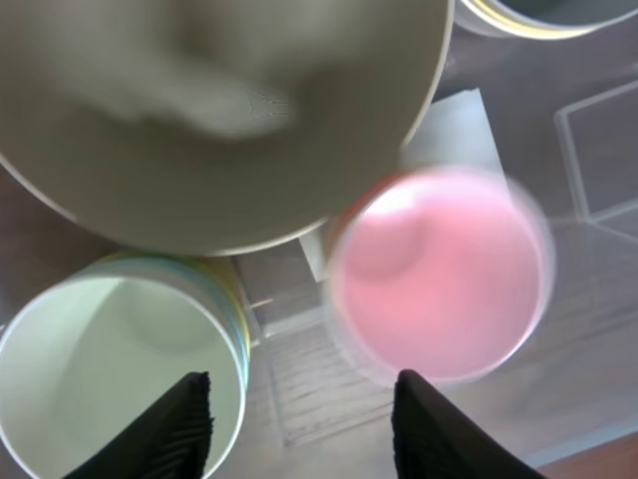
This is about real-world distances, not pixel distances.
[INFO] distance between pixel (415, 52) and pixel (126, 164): 12.6 cm.
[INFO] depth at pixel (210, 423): 9.8 cm.
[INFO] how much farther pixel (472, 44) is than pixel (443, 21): 10.0 cm.
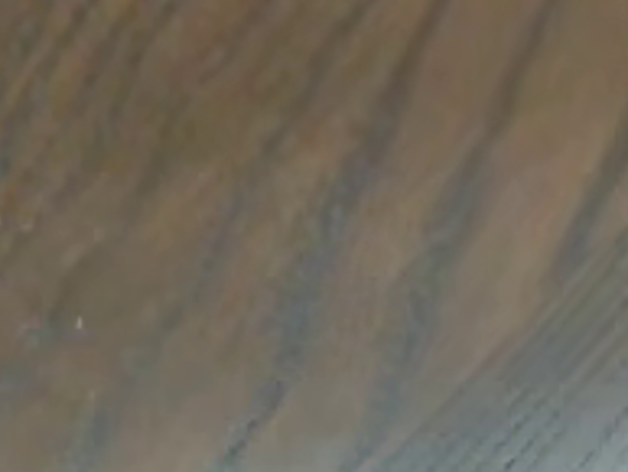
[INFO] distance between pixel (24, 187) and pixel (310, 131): 5.3 cm.
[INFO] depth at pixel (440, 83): 19.7 cm.
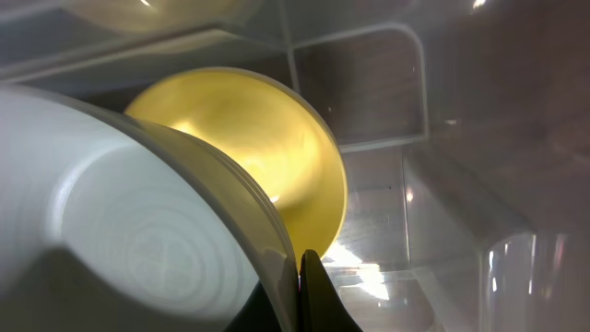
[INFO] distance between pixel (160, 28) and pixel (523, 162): 24.2 cm.
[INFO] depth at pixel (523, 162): 18.7 cm.
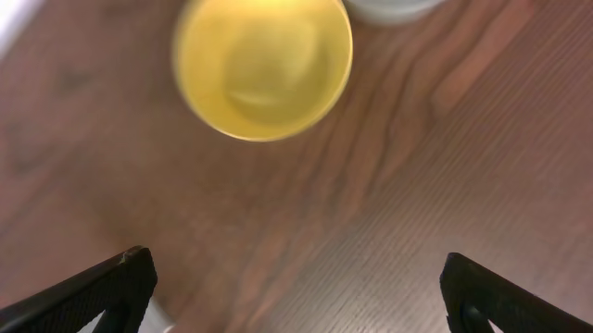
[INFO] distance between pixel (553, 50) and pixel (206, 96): 24.8 cm.
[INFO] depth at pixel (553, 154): 20.8 cm.
